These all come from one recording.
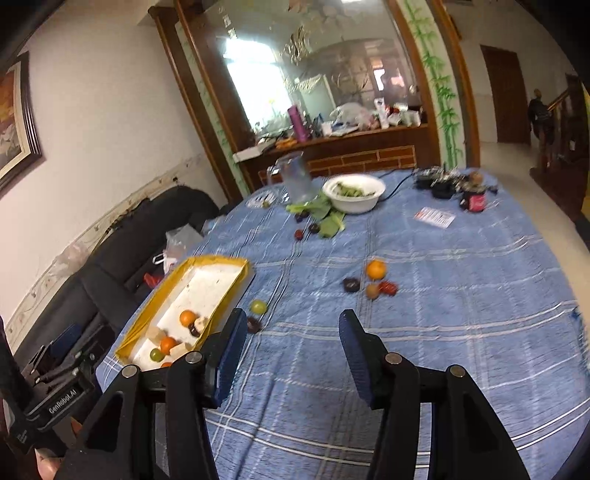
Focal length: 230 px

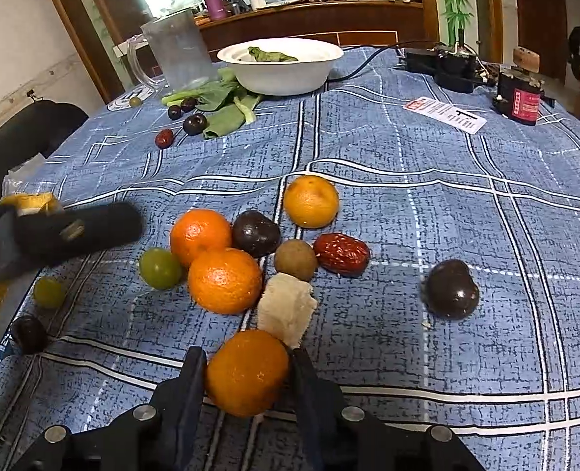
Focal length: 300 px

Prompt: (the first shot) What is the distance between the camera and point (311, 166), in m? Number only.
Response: 1.233

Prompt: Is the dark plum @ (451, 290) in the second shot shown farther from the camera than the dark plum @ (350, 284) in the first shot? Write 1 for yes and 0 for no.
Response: 0

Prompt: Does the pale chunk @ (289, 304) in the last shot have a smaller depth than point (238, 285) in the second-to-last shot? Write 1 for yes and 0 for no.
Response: 1

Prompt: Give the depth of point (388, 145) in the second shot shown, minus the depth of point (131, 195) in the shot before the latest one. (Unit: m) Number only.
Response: -0.964

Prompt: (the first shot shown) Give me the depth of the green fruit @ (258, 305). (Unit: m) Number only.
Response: 0.355

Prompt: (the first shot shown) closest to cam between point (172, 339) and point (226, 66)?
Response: point (172, 339)

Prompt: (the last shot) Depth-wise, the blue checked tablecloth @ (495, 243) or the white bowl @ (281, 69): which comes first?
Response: blue checked tablecloth

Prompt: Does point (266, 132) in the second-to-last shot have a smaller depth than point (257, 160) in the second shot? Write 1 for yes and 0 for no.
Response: 0

